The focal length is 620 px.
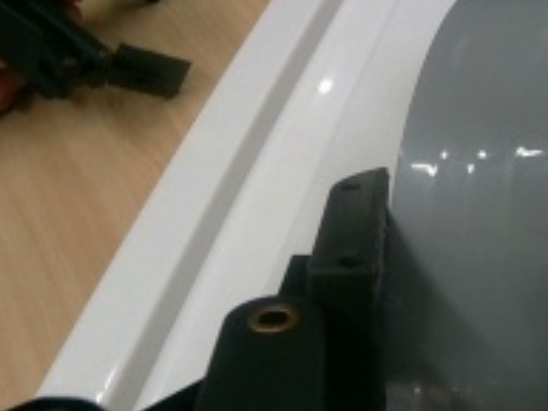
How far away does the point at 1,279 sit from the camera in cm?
32.8

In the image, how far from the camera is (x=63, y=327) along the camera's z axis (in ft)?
0.980

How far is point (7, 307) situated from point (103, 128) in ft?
0.356

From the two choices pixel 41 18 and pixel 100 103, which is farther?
pixel 100 103

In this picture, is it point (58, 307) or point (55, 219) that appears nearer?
point (58, 307)

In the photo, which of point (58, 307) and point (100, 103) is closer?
point (58, 307)

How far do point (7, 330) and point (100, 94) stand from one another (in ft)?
0.482

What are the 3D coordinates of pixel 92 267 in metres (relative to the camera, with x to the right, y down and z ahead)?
(-0.083, 0.029, 0.313)

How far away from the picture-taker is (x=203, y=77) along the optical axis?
1.214 ft

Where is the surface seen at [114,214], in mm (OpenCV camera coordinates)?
(-77, 4, 329)

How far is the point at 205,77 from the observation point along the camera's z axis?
369 mm

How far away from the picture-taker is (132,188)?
0.336 m

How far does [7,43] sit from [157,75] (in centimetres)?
6.9

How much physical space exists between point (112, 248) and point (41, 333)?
0.048m

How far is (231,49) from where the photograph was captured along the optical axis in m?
0.377

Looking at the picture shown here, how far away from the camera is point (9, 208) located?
1.161ft

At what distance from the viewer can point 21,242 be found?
0.337m

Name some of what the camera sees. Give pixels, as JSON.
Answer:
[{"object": "grey handle", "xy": [489, 211]}]
